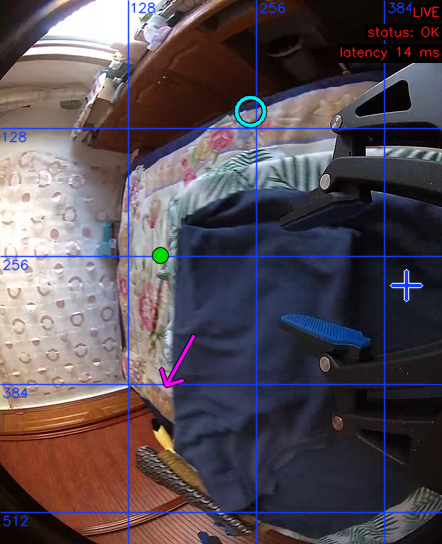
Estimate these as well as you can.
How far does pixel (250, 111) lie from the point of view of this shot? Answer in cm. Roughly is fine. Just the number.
50

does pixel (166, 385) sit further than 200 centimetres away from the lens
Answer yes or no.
no

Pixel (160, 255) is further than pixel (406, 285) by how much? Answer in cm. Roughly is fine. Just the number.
70

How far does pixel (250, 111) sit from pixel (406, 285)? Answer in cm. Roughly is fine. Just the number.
63

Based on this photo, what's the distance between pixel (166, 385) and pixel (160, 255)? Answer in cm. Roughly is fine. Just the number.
59

